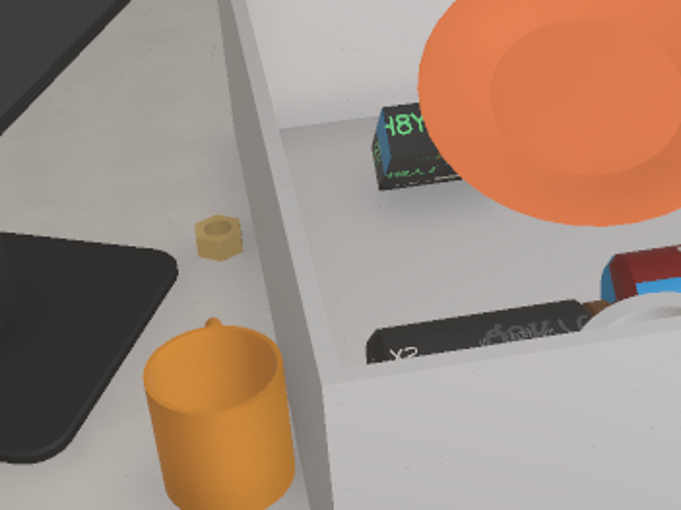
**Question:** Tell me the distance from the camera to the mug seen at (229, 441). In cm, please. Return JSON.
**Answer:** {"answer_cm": 71.2}

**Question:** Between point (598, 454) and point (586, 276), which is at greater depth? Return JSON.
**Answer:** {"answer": "point (586, 276)"}

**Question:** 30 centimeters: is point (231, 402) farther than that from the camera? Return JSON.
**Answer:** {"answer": true}

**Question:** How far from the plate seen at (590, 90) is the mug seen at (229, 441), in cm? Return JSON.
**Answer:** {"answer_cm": 38.9}

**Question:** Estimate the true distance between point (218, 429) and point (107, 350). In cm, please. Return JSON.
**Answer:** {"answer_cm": 18.2}

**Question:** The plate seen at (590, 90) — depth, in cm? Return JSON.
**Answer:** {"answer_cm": 93.4}

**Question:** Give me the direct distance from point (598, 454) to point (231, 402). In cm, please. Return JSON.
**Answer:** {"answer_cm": 30.6}

